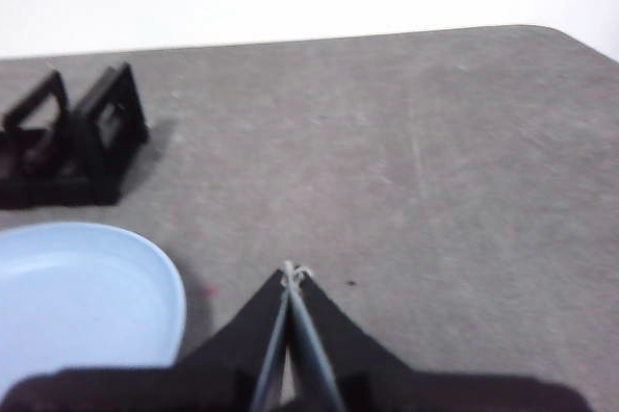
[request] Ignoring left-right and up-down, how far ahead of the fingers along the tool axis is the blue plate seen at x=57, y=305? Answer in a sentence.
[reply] Along the tool axis, the blue plate seen at x=57, y=305 sits beyond the tool tip by 0.131 m.
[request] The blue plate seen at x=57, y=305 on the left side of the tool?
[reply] yes
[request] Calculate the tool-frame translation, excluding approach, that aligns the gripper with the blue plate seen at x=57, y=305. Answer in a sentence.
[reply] To center the blue plate seen at x=57, y=305 on the tool axis, the gripper moves 0.146 m to the left and 0.100 m down.
